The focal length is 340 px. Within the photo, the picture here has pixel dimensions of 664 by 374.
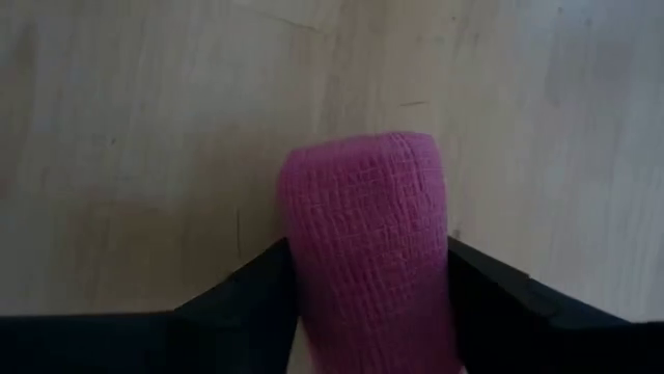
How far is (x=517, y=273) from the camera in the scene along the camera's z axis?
75 millimetres

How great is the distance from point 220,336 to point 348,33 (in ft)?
0.311

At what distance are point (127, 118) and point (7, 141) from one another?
0.094ft

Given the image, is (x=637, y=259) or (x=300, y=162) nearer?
(x=300, y=162)

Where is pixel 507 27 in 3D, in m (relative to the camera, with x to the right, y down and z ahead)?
(0.064, -0.060, 0.124)

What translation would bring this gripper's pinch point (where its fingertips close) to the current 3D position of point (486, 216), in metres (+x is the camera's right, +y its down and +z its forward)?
(0.047, -0.008, 0.020)

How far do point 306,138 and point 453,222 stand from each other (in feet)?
0.207

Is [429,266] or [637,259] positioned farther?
[637,259]

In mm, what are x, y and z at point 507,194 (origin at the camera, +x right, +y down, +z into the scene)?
(67, 2, 131)

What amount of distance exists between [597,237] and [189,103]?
17.1 cm

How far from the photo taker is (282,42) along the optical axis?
0.102 metres

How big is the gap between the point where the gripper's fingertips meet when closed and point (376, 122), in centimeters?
4.1

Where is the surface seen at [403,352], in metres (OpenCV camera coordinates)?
(0.017, 0.040, 0.082)

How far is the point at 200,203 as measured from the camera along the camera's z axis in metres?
0.100

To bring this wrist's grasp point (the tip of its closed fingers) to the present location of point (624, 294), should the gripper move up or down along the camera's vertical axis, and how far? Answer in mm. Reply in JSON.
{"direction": "down", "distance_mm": 31}

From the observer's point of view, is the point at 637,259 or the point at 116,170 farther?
the point at 637,259

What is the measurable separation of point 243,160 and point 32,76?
0.187 ft

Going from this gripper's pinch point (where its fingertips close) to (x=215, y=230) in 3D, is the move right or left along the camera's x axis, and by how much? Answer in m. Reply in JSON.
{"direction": "left", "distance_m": 0.047}

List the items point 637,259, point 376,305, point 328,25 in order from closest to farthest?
point 376,305 < point 328,25 < point 637,259

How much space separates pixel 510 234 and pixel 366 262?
0.264ft

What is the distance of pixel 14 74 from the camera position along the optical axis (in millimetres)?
85

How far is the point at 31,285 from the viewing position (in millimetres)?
90

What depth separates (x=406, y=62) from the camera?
0.114m

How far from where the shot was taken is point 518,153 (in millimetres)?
130

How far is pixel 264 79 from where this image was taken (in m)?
0.102

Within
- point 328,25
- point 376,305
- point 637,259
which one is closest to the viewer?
point 376,305

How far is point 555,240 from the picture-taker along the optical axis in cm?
14.0
